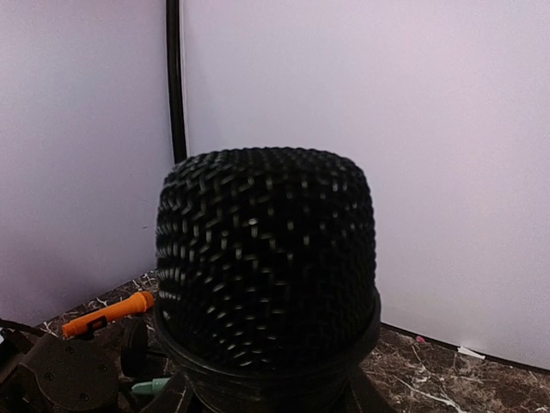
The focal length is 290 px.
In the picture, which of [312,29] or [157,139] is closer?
[312,29]

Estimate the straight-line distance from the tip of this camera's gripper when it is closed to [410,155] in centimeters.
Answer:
47.8

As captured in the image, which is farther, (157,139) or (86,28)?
(157,139)

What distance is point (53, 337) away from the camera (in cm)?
15.0

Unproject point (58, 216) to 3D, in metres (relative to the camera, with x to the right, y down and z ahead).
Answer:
(-0.516, 0.022, 0.602)

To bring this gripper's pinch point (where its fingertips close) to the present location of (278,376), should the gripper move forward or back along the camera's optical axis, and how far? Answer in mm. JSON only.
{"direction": "back", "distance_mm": 42}

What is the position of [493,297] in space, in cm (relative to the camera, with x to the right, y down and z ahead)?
(42.6, 16.9, 42.2)

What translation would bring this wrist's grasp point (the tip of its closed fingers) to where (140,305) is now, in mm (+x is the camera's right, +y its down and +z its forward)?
(-288, 170, 510)

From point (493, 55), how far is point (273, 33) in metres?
0.439

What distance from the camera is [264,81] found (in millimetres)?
618

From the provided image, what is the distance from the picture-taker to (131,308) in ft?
1.921

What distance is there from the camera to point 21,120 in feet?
1.598

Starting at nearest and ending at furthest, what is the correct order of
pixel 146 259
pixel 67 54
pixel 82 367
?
pixel 82 367, pixel 67 54, pixel 146 259

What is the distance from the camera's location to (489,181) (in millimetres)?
392

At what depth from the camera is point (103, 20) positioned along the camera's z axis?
574 mm

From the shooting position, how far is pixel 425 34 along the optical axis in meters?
0.385

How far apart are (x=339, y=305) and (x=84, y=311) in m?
0.771

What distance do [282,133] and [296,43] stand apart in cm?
19.9

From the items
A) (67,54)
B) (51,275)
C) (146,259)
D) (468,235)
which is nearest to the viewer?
(468,235)

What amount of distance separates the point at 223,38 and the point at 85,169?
479 millimetres

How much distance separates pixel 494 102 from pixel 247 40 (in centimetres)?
52.9

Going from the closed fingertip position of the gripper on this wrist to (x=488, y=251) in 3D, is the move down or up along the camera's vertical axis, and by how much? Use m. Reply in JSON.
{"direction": "down", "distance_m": 0.027}

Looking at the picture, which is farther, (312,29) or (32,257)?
(32,257)

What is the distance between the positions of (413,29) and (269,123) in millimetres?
366

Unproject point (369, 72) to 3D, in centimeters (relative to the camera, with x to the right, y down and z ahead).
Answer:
(18.5, -24.2, 47.1)

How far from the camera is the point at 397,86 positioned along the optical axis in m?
0.449

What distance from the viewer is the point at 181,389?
2.72 inches
